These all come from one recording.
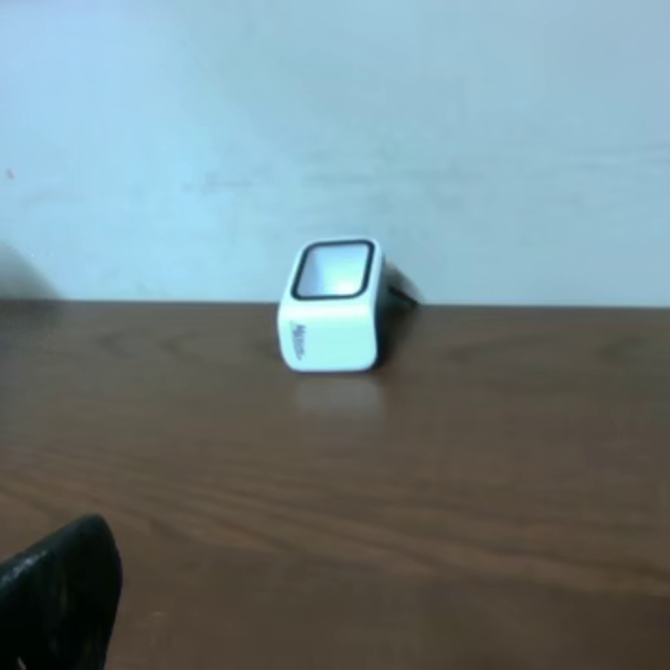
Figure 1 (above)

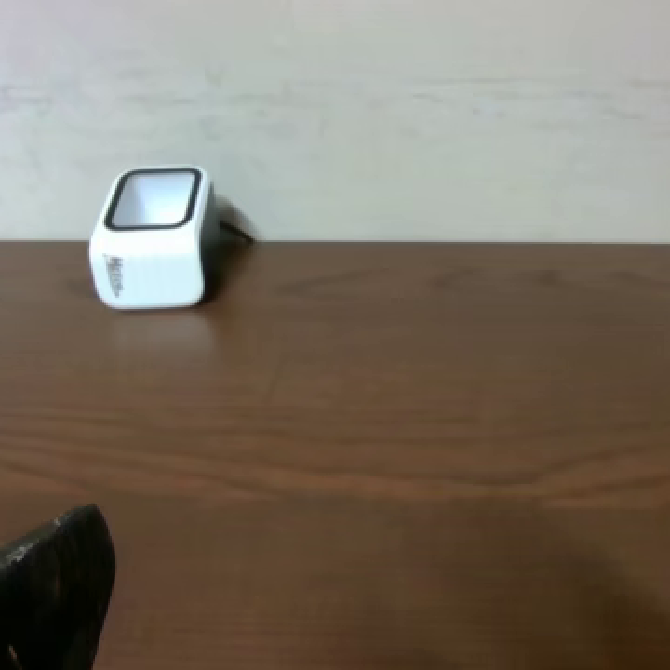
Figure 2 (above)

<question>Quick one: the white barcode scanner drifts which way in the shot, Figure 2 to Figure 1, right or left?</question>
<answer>right</answer>
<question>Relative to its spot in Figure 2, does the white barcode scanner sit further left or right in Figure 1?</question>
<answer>right</answer>
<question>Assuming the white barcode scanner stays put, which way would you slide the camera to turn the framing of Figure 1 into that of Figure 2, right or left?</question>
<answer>right</answer>
